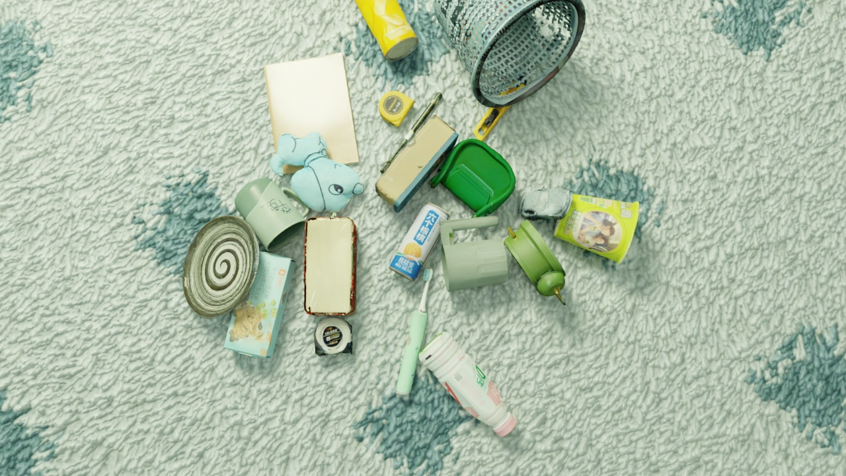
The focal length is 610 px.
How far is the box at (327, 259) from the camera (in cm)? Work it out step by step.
Opposite edges: (330, 217), (330, 315)
Actual span ≈ 16.9 cm
Span in the image = 315 - 217 = 98 px
Depth = focal length × actual span / span in the image = 610 × 16.9 / 98 = 105.2 cm
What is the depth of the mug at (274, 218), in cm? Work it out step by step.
Opposite edges: (251, 181), (291, 237)
Actual span ≈ 12.0 cm
Span in the image = √((291 - 251)² + (237 - 181)²) = 69 px
Depth = focal length × actual span / span in the image = 610 × 12.0 / 69 = 106.1 cm
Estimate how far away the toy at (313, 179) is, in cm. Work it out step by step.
Opposite edges: (281, 135), (346, 205)
Actual span ≈ 16.9 cm
Span in the image = √((346 - 281)² + (205 - 135)²) = 96 px
Depth = focal length × actual span / span in the image = 610 × 16.9 / 96 = 107.4 cm
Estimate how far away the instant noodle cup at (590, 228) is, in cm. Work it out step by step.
Opposite edges: (557, 221), (628, 250)
Actual span ≈ 13.3 cm
Span in the image = √((628 - 557)² + (250 - 221)²) = 77 px
Depth = focal length × actual span / span in the image = 610 × 13.3 / 77 = 105.4 cm
